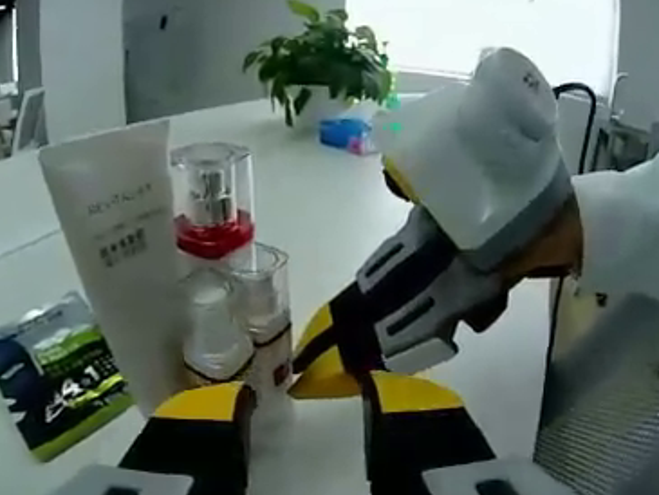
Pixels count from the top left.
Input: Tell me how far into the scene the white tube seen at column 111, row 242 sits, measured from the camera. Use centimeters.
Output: 13.5 centimeters
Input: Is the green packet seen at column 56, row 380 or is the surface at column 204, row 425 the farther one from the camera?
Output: The green packet seen at column 56, row 380
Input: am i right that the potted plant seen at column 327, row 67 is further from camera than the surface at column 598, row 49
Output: Nope
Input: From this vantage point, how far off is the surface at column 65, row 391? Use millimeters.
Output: 218 millimeters
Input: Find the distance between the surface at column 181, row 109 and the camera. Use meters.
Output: 3.168 meters
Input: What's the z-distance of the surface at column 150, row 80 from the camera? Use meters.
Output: 3.202 meters
